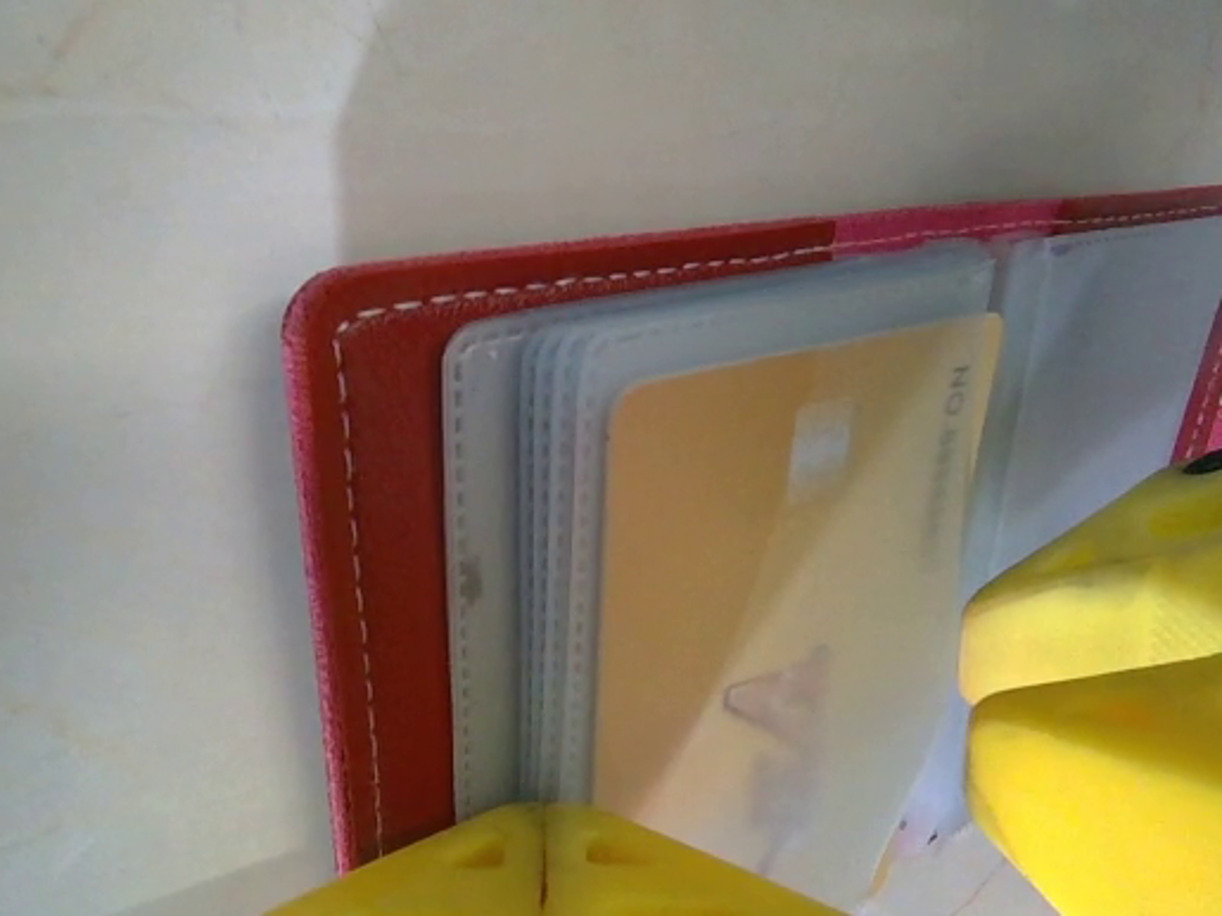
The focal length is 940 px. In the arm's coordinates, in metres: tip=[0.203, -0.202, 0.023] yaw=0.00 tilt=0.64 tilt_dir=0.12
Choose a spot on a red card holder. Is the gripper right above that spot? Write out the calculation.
Red card holder: at (368, 331)
Where the gripper would land: (498, 809)
Offset right in the image ≈ -0.014 m
Offset up in the image ≈ 0.054 m
Image right, in the arm's axes = (cos(yaw), sin(yaw)) = (cos(0.00), sin(0.00)) = (1.000, 0.000)
Image up, in the arm's axes = (-sin(yaw), cos(yaw)) = (0.000, 1.000)
Move = offset right · image right + offset up · image up = -0.014 · (1.000, 0.000) + 0.054 · (0.000, 1.000) = (-0.014, 0.054) m
Target = tip + move = (0.203, -0.202) + (-0.014, 0.054) = (0.189, -0.148) m
Distance to move = √((-0.014)² + 0.054²) = 0.056 m
Lined up (within 0.02 m)? 0.056 ≥ 0.02, so no
